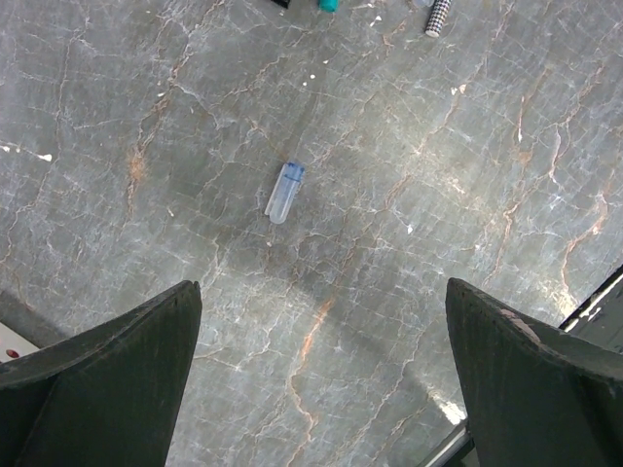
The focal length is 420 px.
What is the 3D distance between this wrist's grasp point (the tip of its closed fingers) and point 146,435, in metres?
0.070

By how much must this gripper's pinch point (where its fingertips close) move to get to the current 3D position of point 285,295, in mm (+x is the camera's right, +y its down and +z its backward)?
(-23, 27, -168)

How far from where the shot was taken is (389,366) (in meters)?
0.339

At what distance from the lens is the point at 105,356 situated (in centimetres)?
8.6

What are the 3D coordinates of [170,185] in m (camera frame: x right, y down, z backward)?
(-0.097, -0.033, -0.294)

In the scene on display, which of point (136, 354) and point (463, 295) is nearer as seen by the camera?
point (136, 354)

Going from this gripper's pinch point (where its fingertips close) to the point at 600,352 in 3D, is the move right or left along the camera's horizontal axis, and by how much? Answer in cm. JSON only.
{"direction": "right", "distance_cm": 5.4}

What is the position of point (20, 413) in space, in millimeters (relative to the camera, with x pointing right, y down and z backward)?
(-43, 27, -63)

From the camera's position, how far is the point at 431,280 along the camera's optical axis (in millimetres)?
329

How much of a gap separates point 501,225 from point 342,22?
0.194 metres

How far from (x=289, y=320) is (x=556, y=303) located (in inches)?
8.86

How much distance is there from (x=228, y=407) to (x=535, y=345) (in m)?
0.292

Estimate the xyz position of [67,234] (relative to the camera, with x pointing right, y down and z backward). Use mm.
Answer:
(-166, 1, -292)

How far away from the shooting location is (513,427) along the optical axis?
9.2 centimetres

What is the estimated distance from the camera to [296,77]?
11.40 inches

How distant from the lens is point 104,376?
8.5cm

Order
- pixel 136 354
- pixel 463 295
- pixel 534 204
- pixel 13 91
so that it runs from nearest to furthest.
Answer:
pixel 136 354 → pixel 463 295 → pixel 13 91 → pixel 534 204

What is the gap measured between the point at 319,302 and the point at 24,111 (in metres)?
0.236

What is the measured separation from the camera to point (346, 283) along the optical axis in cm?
32.2

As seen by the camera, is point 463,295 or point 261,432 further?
point 261,432

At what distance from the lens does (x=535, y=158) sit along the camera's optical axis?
32.0 cm

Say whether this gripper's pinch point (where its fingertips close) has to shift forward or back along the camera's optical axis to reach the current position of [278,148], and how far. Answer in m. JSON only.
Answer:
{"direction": "forward", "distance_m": 0.148}

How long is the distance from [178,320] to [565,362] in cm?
10.0

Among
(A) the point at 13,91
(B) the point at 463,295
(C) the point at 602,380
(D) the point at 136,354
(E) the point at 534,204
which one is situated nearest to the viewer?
(C) the point at 602,380

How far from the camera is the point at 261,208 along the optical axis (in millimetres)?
304

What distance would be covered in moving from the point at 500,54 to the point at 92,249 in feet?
1.061
